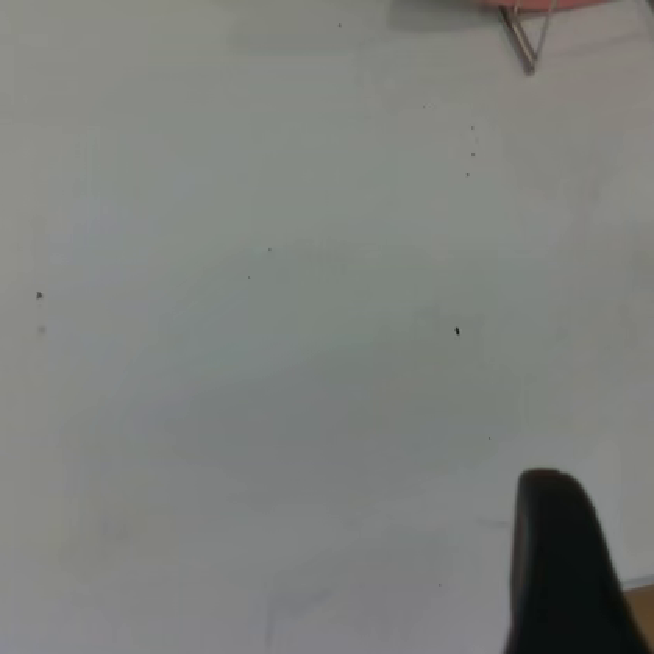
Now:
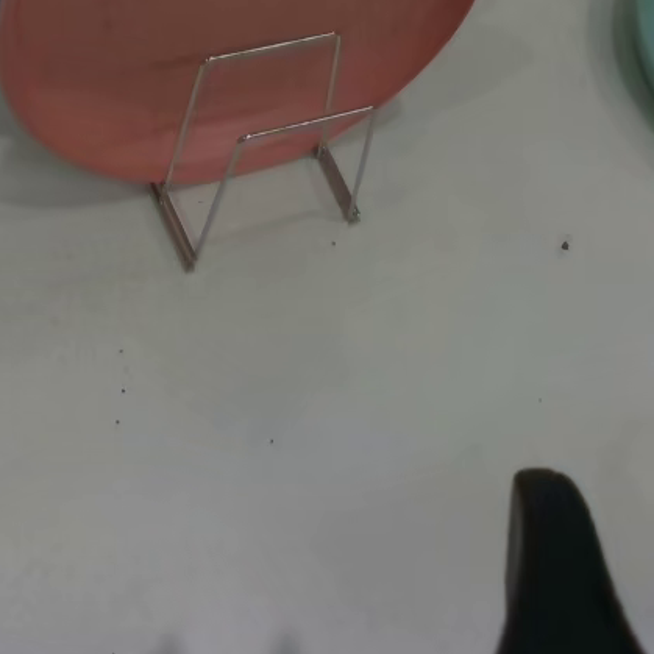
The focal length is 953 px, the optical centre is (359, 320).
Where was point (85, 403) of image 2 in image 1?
[443, 162]
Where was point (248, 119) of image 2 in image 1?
out of view
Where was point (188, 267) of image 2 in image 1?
[529, 72]
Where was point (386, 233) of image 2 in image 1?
out of view
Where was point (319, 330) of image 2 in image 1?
[638, 120]
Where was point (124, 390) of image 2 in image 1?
[473, 156]
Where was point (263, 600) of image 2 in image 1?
[579, 310]
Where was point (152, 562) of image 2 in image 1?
[490, 273]
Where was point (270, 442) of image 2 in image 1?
[591, 199]
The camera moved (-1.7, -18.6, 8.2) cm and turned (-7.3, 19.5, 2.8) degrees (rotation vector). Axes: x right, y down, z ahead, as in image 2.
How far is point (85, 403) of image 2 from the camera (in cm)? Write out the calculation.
In image 1: (443, 162)
Lens distortion: small
Corrected for the turn = (443, 162) rotated by (7.3, -19.5, -2.8) degrees = (99, 30)
Disparity in y = 30 − 403 = -373 px
Pixels from centre = 30 − 320 = -290 px
Depth = (focal length × move down − pixels from centre × move ahead) / disparity = (953 × (-18.6) − (-290) × 8.2) / (-373) = (-17725.8 − (-2378)) / (-373) = -15347.8 / (-373) = 41.1 cm
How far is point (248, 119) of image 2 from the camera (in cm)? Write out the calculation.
In image 1: out of view, so can't triangulate
Depth ≈ 45.3 cm
